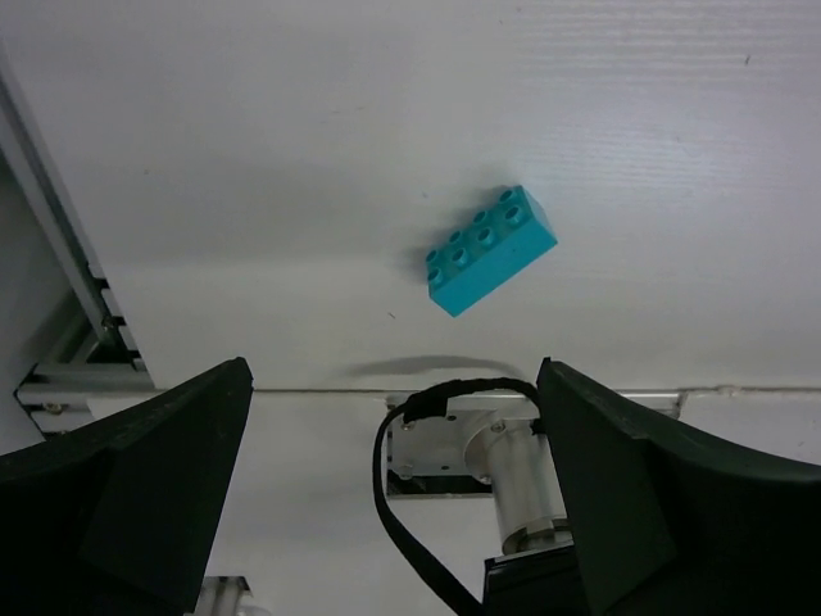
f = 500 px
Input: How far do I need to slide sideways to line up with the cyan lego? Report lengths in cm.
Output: 4.9 to the right
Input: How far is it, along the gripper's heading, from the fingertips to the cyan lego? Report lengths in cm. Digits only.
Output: 8.6
